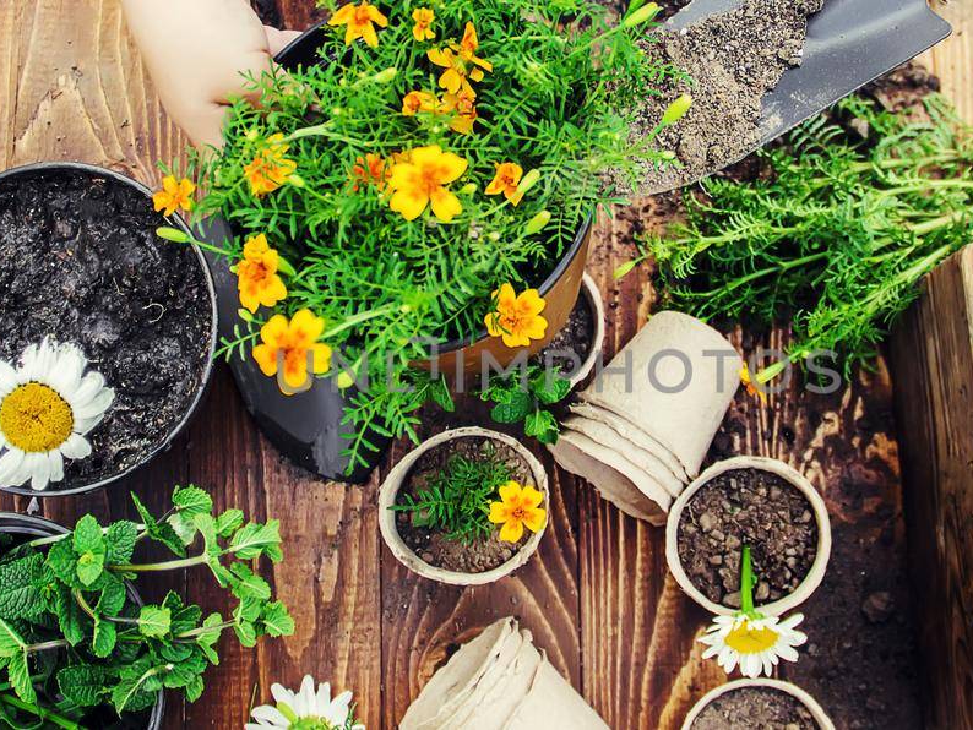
(1) From the camera's viewpoint, is the surface at [922, 101] closer in than the chamomile flower @ [34, 413]?
Solution: nope
(2) Quick one: depth of the surface at [249, 419]? Give it in m. Round it.
Solution: roughly 0.46 m
(3) Tell me the distance from the viewpoint to the paper seedling pot @ [406, 473]. Give it in m. Round it.
Solution: roughly 0.44 m
(4) How far does the surface at [181, 350] lie from the point of view of this shot? Give it in m. Round it.
Solution: roughly 0.40 m
(5) How far is the black plastic pot @ [325, 403] from where the picture was taken? Give it in m. Round it.
Solution: roughly 0.44 m
(6) Find the distance between the surface at [48, 337] and the camera. Give it in m. Round it.
Solution: roughly 0.39 m
(7) Tell me how far it is between the surface at [922, 101] and the black plastic pot @ [325, 403]. Give it in m. Round it.
Solution: roughly 0.25 m
